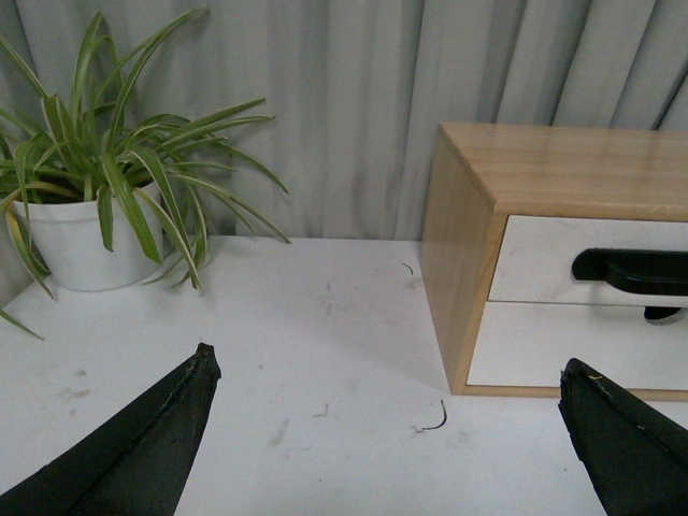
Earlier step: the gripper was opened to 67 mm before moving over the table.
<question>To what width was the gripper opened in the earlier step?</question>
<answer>The gripper was opened to 67 mm.</answer>
<question>Compute the depth of the spot at pixel (x=502, y=43) in camera coordinates. Roughly is fine. Write numbers in words.</question>
<answer>fifty-five centimetres</answer>
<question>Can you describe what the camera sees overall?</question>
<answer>A white, marked surface holds a leafy green plant on the left and a small wooden cabinet with white drawer fronts on the right. A pale grey curtain hangs behind them. Two dark gripper fingers reach in from the lower corners.</answer>
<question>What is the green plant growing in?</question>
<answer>The green plant is in a white pot.</answer>
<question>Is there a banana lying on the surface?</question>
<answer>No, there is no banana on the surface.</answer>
